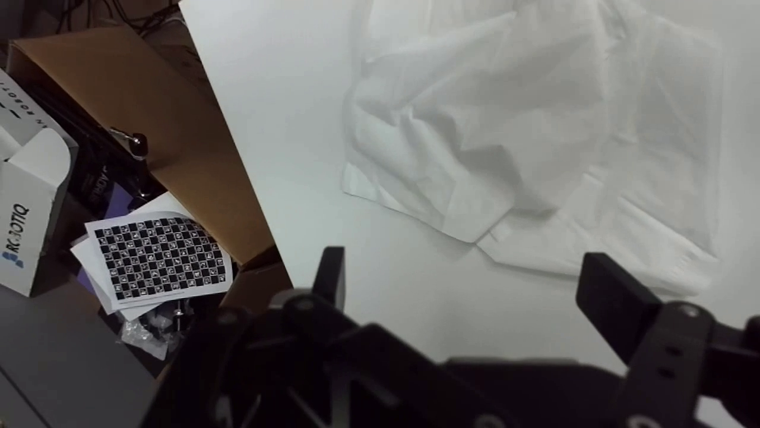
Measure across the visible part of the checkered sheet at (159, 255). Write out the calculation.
True size ≈ 20.4 cm
Edge pixels: (153, 212), (167, 299)
Size in the image = √((167 − 153)² + (299 − 212)²) = 88 px
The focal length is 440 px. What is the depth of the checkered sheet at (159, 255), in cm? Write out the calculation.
Distance = focal length × true size / size in the image = 440 × 20.4 / 88 = 102.0 cm
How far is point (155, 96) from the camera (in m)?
1.078
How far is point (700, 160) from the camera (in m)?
0.284
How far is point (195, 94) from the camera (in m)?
1.168
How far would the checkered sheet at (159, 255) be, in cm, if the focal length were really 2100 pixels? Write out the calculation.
Distance = focal length × true size / size in the image = 2100 × 20.4 / 88 = 486.8 cm
